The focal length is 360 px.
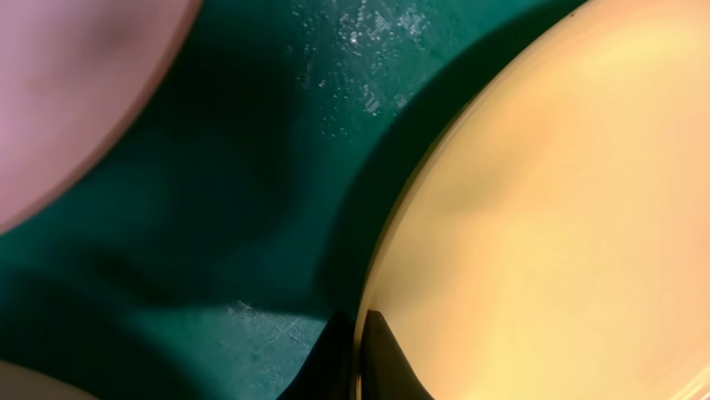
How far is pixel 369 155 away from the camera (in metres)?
0.082

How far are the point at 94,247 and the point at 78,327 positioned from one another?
0.023m

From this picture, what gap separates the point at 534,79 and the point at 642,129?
35mm

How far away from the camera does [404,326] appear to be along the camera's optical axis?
3.85 inches

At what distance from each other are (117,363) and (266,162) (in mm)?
67

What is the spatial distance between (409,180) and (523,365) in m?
0.071

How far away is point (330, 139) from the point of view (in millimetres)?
82

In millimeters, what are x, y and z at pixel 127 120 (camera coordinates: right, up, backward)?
(-47, 16, -73)

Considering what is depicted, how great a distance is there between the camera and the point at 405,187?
0.280 ft

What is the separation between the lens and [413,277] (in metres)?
0.092

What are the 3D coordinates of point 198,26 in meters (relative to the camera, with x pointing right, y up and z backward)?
(-0.032, 0.035, -0.072)

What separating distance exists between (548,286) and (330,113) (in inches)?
2.99

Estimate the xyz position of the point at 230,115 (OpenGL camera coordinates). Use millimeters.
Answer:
(-28, 19, -79)

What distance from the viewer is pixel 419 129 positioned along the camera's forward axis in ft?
0.268

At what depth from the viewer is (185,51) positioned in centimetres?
7.3

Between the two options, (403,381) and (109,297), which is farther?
(109,297)

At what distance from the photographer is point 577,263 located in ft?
0.326

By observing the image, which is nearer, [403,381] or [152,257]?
[403,381]

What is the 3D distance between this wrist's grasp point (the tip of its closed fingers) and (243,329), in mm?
30

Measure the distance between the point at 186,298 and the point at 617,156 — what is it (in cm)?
11.4

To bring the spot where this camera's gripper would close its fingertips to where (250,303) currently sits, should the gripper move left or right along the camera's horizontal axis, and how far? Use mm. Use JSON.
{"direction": "left", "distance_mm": 27}

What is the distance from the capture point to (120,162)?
0.077 meters

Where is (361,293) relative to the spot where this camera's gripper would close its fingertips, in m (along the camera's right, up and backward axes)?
(0.002, 0.010, 0.002)

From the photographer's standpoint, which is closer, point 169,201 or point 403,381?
point 403,381
